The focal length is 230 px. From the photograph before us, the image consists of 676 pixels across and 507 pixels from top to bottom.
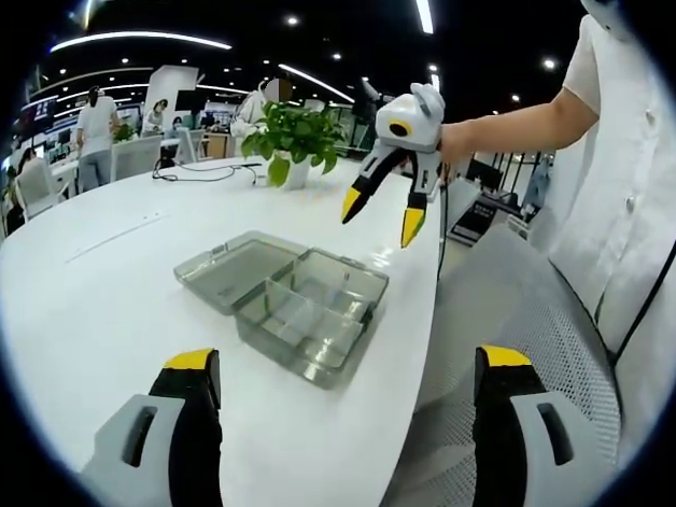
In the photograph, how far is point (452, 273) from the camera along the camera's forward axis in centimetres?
37.8

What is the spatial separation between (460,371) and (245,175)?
3.004 feet

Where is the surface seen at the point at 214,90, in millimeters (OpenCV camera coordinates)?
(-2931, -3790, 3714)

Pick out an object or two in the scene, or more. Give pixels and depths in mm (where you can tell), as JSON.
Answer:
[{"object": "box", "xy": [310, 307]}, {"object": "potted plant", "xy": [292, 135], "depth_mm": 622}]

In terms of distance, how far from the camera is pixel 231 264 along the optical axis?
0.949 ft

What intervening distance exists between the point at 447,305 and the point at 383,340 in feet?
0.470

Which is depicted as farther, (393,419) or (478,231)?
(478,231)

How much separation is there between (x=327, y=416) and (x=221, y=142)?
5.014 meters

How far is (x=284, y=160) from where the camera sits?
2.097 ft

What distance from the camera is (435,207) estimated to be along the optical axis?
38.52 inches

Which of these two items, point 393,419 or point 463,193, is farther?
point 463,193

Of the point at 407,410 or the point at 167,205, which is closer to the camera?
the point at 407,410

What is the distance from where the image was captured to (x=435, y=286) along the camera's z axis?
0.379m

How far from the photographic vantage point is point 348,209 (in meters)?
0.292

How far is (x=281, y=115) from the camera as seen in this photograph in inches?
24.57

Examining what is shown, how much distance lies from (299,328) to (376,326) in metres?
0.096

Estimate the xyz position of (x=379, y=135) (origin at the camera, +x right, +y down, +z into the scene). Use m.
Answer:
(0.053, -0.154, 0.264)

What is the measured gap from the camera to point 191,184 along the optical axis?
2.085ft
